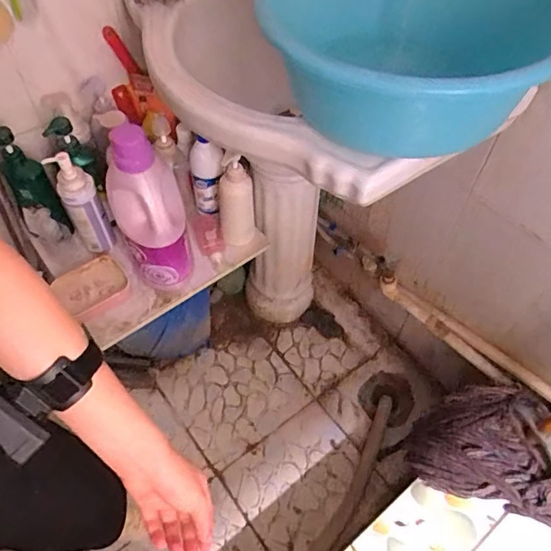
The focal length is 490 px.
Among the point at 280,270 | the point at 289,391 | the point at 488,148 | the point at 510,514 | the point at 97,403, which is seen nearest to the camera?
the point at 97,403

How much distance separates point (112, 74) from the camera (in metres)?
0.906

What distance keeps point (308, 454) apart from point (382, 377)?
0.263 metres

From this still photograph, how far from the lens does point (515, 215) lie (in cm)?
78.8

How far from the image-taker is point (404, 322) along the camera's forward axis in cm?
122.6

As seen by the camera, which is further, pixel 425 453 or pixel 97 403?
pixel 425 453

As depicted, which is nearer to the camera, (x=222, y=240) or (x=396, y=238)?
(x=222, y=240)

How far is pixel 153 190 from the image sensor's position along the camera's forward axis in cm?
76.5

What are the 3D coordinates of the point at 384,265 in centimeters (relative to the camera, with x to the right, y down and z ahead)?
(23.5, -2.2, 104.7)

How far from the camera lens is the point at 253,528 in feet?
3.485

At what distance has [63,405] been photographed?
15.38 inches

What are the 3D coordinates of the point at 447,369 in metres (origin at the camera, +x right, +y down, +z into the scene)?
(0.401, 0.219, 1.143)

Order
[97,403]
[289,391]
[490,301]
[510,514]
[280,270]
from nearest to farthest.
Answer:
1. [97,403]
2. [510,514]
3. [490,301]
4. [280,270]
5. [289,391]

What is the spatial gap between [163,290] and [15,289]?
0.569 meters

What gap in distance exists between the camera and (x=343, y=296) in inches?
52.87

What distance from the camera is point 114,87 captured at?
92.4cm

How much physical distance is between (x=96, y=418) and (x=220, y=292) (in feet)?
2.922

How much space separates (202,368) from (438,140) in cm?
89.5

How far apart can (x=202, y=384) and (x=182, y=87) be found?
2.587 ft

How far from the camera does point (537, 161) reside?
717 millimetres

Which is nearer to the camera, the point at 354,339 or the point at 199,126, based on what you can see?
the point at 199,126

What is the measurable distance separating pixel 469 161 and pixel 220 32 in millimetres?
497

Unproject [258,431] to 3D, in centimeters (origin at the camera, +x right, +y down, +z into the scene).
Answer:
(-4.2, 37.5, 117.6)
